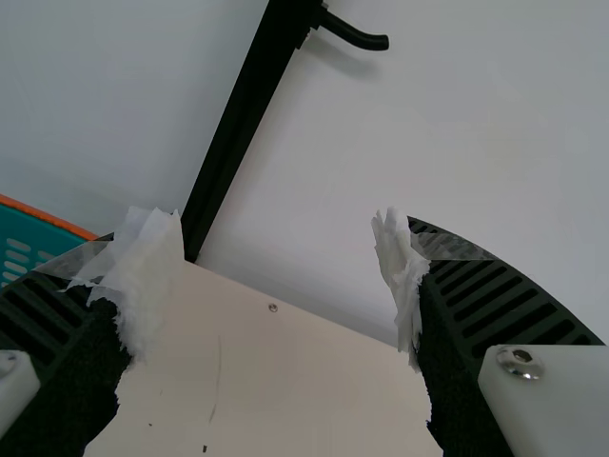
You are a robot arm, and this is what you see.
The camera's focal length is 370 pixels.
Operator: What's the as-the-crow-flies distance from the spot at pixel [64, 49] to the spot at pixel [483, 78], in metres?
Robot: 0.490 metres
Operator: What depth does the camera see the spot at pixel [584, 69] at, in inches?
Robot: 16.1 inches
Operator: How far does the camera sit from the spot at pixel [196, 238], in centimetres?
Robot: 51.9 centimetres
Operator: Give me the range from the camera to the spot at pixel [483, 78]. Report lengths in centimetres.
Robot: 42.3 centimetres
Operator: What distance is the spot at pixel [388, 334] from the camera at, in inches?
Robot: 26.3 inches
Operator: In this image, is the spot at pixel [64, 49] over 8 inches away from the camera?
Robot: yes
